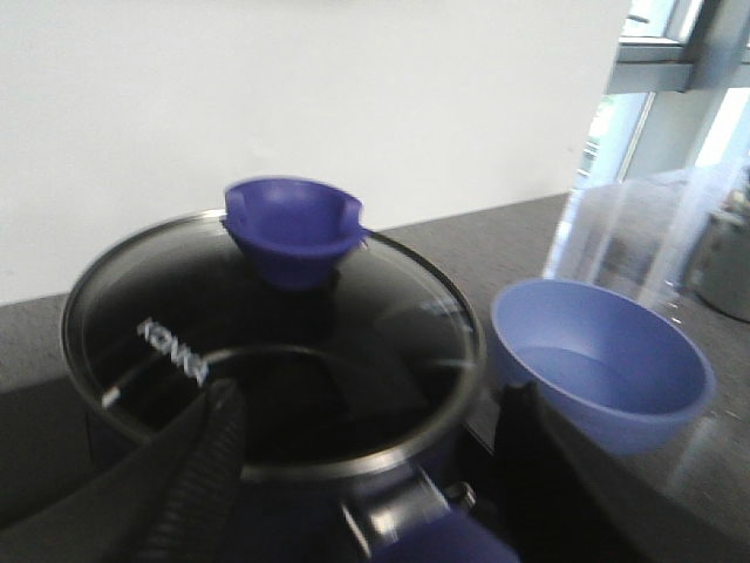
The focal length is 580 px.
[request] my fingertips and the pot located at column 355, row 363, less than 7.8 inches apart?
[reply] yes
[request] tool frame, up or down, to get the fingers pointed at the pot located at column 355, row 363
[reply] down
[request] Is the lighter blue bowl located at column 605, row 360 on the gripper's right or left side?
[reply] right
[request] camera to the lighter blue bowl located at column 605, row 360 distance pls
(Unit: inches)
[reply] 18.1
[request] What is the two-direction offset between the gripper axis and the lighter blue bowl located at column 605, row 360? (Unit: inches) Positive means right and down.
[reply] 7.3, 6.5
